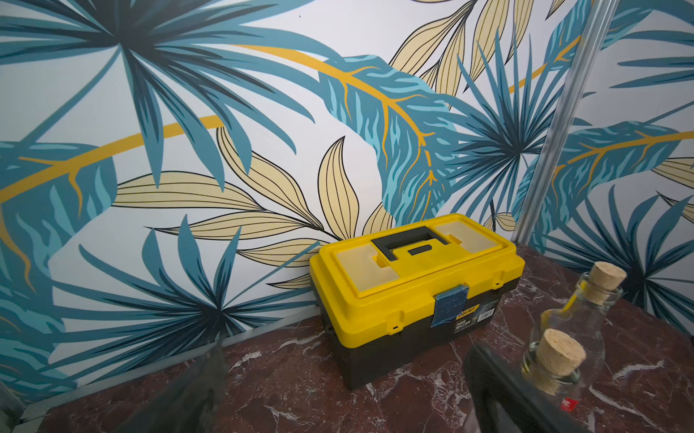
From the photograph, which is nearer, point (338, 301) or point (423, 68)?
point (338, 301)

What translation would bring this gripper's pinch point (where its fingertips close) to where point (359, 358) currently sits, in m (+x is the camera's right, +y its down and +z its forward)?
(0.018, 0.132, 0.237)

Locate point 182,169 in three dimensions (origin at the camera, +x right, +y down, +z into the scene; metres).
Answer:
(-0.242, -0.064, 0.359)

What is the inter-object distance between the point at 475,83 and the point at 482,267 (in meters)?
0.37

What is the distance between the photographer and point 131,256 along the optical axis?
1.224 feet

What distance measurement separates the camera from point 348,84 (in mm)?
413

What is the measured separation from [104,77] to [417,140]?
19.48 inches

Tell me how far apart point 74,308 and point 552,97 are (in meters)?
1.07

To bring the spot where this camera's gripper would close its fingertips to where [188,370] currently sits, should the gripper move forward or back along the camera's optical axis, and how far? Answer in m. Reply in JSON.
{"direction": "back", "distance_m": 0.018}

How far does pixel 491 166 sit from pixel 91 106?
77.5 cm

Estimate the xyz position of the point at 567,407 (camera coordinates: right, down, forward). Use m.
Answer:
(0.268, 0.217, 0.293)

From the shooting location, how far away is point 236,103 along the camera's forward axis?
35.6cm

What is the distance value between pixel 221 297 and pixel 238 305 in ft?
0.12

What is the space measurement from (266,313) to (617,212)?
861 mm

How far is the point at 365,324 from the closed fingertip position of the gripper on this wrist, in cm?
23.9

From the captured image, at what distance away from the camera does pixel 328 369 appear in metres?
0.43

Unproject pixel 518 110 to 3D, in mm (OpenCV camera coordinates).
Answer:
(427, -245, 602)

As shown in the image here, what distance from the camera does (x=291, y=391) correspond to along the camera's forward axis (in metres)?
0.40

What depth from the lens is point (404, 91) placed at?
0.46 meters

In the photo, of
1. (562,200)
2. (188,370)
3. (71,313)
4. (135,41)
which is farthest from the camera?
(562,200)

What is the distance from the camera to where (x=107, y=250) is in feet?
1.17

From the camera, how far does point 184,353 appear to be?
458 mm

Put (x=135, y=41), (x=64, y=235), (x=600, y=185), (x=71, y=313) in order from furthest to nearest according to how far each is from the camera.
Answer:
1. (x=600, y=185)
2. (x=71, y=313)
3. (x=64, y=235)
4. (x=135, y=41)

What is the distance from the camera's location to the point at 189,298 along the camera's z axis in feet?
1.43

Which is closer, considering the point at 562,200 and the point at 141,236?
the point at 141,236

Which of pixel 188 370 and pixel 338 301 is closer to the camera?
pixel 188 370

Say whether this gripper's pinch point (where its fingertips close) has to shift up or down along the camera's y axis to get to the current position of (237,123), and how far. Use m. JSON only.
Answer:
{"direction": "up", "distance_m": 0.181}
